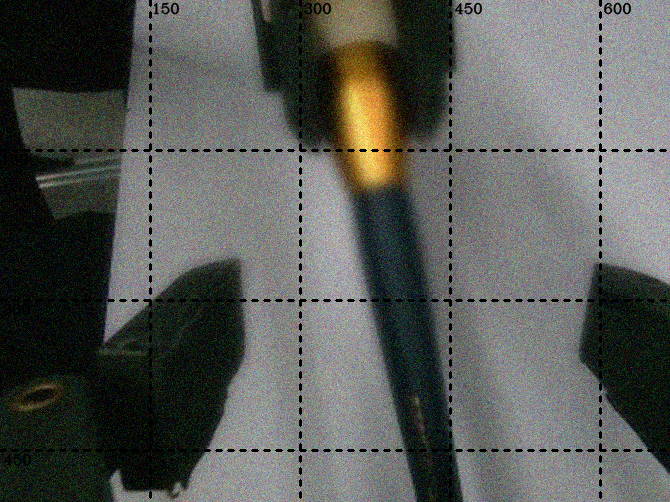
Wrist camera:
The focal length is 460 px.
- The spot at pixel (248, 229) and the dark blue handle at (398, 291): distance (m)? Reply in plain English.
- About 0.149 meters, straight-line.
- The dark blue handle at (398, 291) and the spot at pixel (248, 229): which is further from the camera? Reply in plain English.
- Farther: the spot at pixel (248, 229)
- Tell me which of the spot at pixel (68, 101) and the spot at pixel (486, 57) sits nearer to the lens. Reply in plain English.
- The spot at pixel (486, 57).
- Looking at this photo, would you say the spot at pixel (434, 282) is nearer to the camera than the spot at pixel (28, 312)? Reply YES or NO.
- YES
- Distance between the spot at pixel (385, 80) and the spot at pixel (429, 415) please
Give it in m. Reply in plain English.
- Straight line: 0.089 meters.
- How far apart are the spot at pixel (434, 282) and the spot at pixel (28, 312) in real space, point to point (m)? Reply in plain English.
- Looks like 0.283 meters.
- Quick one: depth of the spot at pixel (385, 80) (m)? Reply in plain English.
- It's roughly 0.126 meters from the lens.
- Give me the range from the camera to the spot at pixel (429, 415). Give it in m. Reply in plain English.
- The camera is 0.104 meters from the spot at pixel (429, 415).
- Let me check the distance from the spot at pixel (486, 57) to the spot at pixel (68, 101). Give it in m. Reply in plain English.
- Roughly 1.396 meters.
